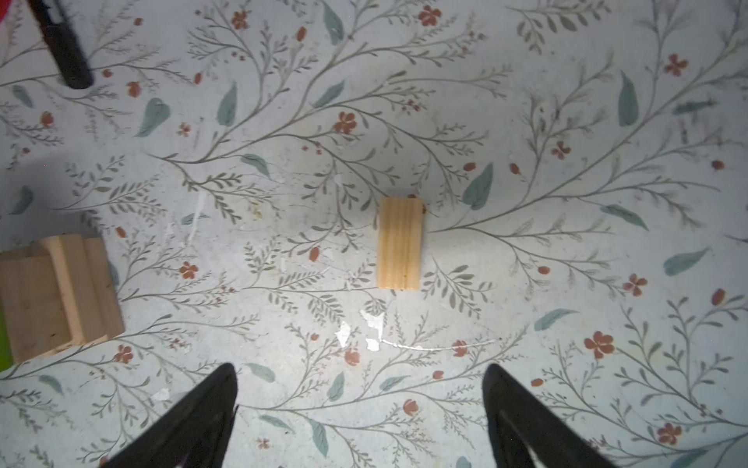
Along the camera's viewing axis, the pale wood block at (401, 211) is 18.0 cm out.
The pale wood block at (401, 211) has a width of 2.9 cm.
